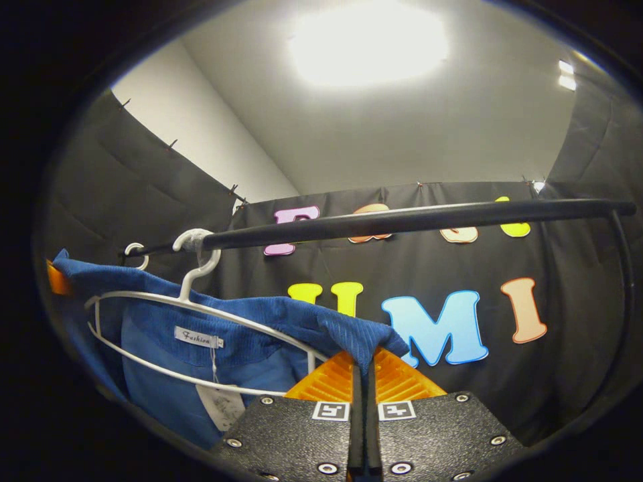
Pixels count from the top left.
The offset in depth of the spot at [237, 189] relative to the rail at [415, 218] is 4ft.
The estimated depth of the spot at [284, 99] from the camera is 6ft.
As for the jacket at [276, 312] and the spot at [426, 219], the farther away is the jacket at [276, 312].
From the viewpoint of this photo, the spot at [461, 158] is 6ft away.
